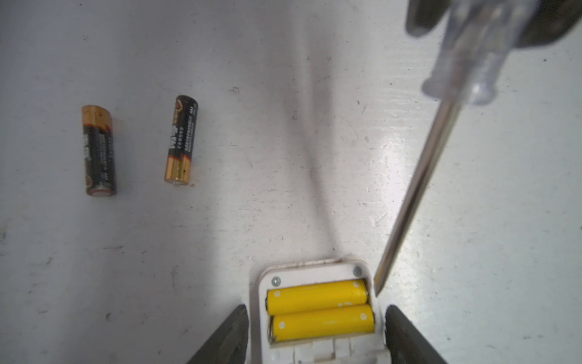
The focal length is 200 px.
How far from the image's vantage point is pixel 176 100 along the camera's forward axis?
10.6 cm

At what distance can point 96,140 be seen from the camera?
3.98 inches

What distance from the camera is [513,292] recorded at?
0.346 feet

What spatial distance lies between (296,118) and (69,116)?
122 millimetres

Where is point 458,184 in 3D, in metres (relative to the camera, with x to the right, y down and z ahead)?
(0.081, -0.008, 0.114)

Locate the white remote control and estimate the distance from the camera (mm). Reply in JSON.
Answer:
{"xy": [311, 274], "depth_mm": 95}

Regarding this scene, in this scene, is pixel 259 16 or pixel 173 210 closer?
pixel 173 210

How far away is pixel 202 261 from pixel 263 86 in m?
0.096

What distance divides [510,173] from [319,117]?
112 millimetres

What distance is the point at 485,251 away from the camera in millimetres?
108

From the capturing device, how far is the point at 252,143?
4.42 inches

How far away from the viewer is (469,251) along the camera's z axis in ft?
0.354

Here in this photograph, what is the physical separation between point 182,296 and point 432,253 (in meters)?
0.126

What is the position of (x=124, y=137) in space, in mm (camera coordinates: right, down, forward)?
(-102, -31, 110)

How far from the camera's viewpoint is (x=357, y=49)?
12.5cm

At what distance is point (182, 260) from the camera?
100mm

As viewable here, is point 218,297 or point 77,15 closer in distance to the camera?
point 218,297
